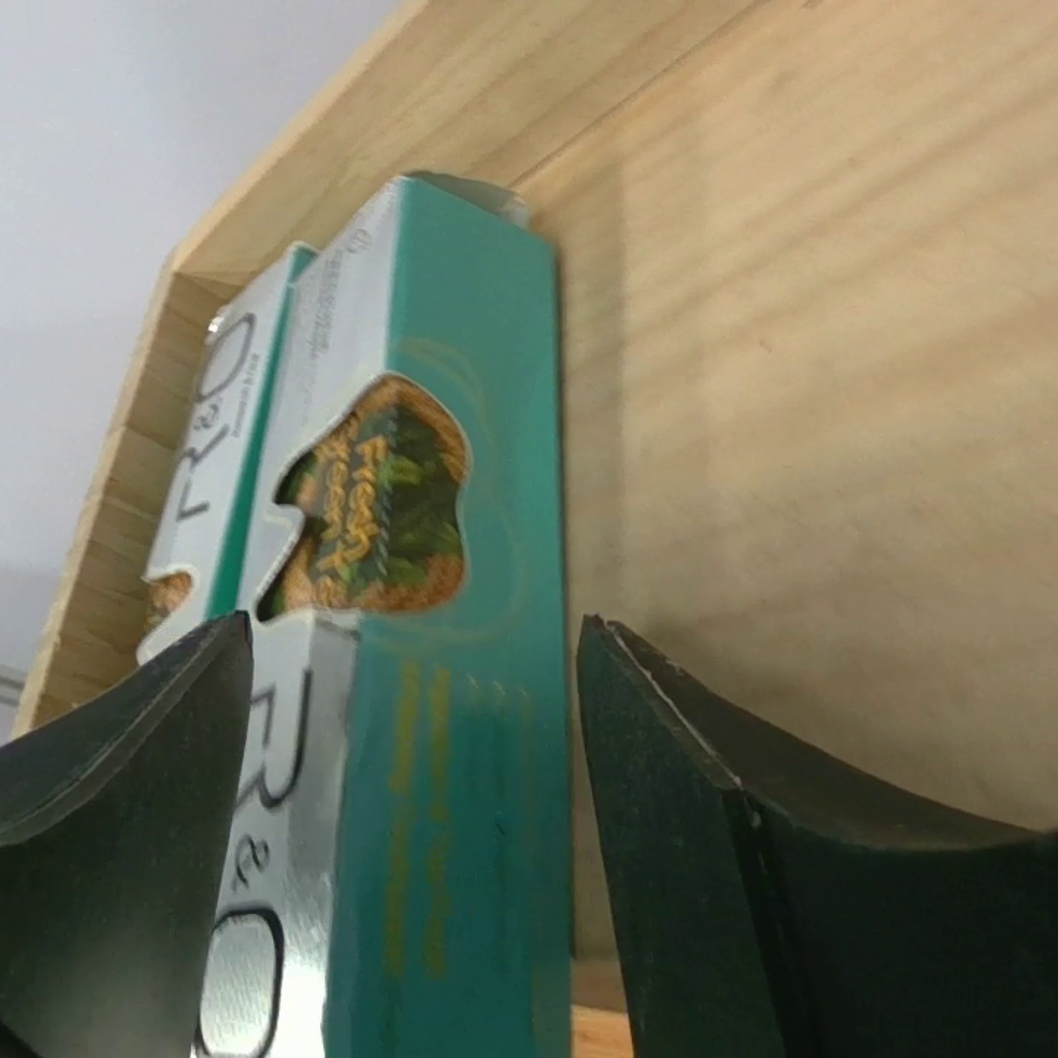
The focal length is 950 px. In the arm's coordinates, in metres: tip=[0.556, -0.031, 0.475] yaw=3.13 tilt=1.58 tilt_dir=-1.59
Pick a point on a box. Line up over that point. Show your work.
Box: pixel (390, 938)
Where the gripper would land: (488, 670)
Gap right in the image ≈ -0.015 m
Gap up in the image ≈ -0.041 m
Image right, in the arm's axes = (cos(yaw), sin(yaw)) = (cos(3.13), sin(3.13)) = (-1.000, 0.012)
Image up, in the arm's axes = (-sin(yaw), cos(yaw)) = (-0.012, -1.000)
Move = gap right × image right + gap up × image up = -0.015 × (-1.000, 0.012) + (-0.041) × (-0.012, -1.000) = (0.015, 0.041) m
Target = tip + move = (0.556, -0.031) + (0.015, 0.041) = (0.571, 0.010) m
Length of the move = √(0.015² + 0.041²) = 0.044 m
Already lined up (within 0.02 m)? 0.044 ≥ 0.02, so no
